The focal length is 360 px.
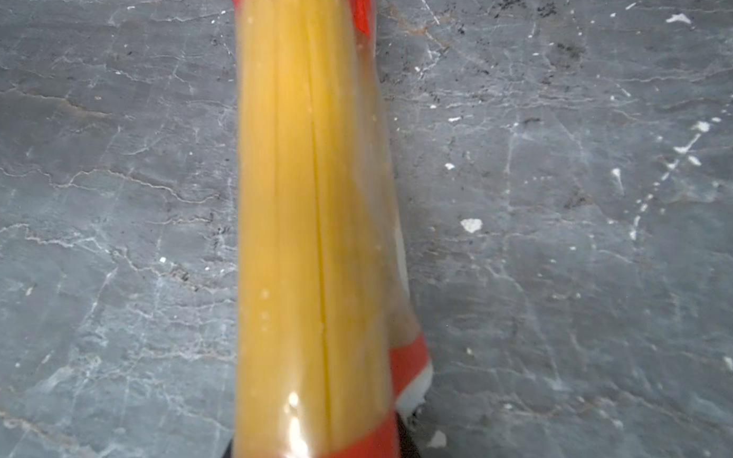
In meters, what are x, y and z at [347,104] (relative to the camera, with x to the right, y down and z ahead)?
(-0.005, -0.029, 0.088)

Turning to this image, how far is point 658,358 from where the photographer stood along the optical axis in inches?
4.91

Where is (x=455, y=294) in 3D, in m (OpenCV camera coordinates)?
(0.031, 0.022, 0.131)

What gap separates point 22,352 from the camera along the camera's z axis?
0.375ft

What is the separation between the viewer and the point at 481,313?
0.422ft

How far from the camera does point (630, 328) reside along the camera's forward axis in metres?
0.129

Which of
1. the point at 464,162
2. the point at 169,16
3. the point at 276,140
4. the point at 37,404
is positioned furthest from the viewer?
the point at 169,16

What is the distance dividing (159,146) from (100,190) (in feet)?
0.103

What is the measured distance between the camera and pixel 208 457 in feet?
0.342

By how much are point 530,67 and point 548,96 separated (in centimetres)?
1.9

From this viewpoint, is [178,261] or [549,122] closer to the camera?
[178,261]

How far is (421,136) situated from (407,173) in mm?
21

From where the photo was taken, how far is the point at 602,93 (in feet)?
0.584

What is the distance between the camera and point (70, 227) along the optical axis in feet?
0.450

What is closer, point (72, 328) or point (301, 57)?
point (301, 57)

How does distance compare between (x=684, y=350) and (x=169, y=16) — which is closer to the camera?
(x=684, y=350)

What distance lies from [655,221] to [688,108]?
2.51 inches

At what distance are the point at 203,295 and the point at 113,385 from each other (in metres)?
0.039

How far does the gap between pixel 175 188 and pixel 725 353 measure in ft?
0.670

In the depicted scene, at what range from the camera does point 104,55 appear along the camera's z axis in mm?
187

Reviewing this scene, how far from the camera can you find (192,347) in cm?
11.8

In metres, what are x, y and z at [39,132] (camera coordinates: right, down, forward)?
(-0.165, -0.046, 0.160)

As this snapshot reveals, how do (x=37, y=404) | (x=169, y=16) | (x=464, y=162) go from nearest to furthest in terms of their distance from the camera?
(x=37, y=404) → (x=464, y=162) → (x=169, y=16)
